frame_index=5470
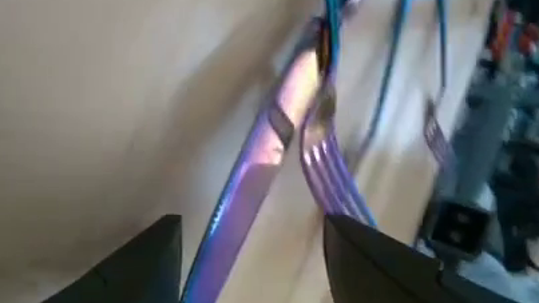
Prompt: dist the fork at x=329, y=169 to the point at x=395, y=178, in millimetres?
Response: 149

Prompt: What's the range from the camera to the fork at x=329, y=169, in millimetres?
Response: 183

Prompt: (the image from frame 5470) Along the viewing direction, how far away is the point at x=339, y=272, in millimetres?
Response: 96

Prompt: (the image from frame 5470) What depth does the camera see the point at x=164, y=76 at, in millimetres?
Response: 104

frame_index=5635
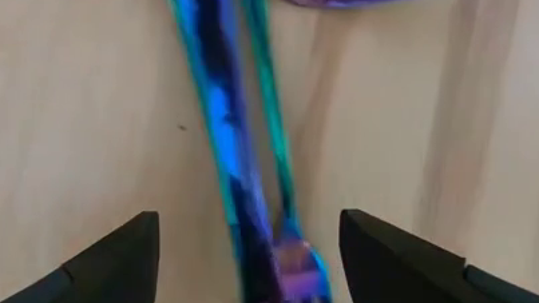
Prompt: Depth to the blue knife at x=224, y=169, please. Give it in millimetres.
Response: 138

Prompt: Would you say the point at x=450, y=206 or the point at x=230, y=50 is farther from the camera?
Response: point at x=450, y=206

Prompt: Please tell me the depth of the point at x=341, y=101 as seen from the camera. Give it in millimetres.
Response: 155

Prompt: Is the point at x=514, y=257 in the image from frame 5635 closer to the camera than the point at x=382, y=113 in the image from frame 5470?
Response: yep

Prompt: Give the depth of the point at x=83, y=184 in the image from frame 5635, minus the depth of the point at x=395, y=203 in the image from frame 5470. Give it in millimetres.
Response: -205

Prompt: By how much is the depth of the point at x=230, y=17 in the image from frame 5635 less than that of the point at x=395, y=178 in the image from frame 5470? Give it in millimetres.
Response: 176

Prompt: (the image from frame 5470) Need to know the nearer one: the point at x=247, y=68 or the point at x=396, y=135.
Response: point at x=247, y=68

